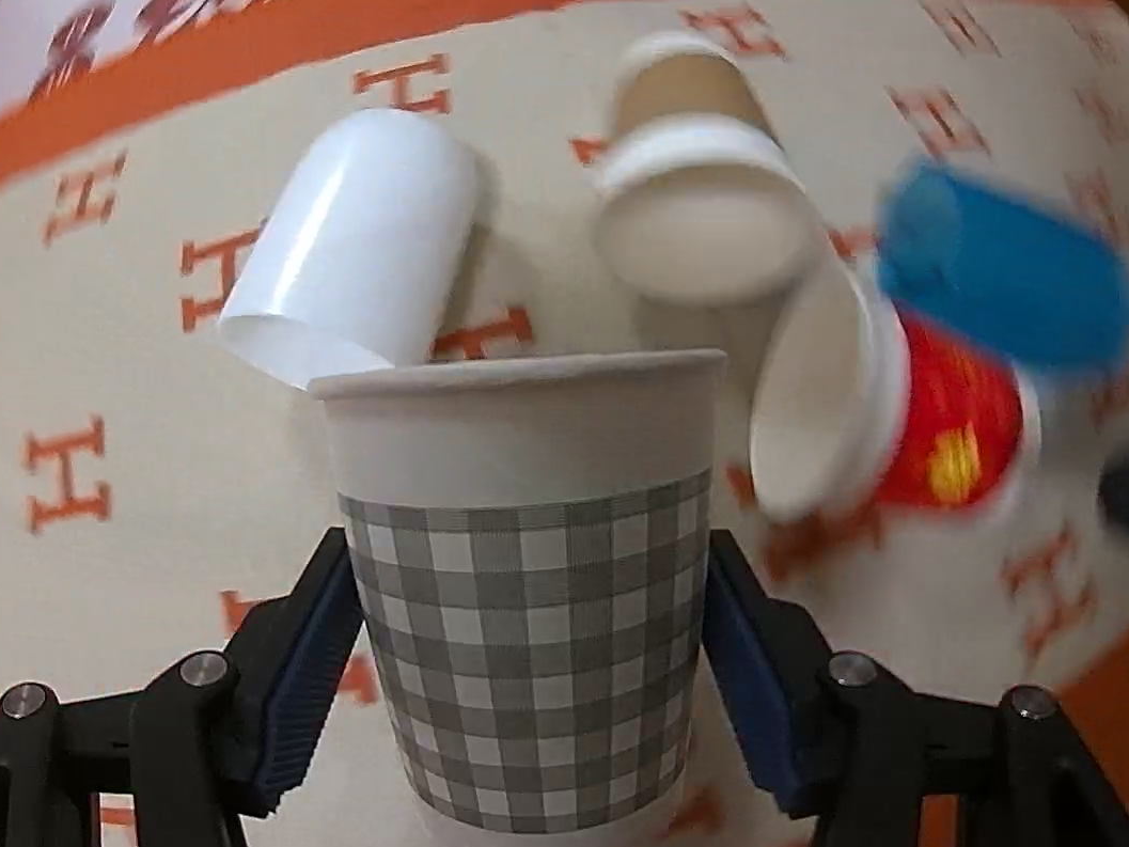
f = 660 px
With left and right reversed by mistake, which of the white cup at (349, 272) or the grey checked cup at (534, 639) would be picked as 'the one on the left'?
The grey checked cup.
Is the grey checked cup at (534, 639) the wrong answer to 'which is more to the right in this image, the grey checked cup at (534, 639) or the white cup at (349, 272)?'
No.
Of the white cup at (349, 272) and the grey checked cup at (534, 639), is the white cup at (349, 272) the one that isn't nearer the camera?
Yes.
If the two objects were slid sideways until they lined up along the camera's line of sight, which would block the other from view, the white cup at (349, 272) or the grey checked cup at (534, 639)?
The grey checked cup.
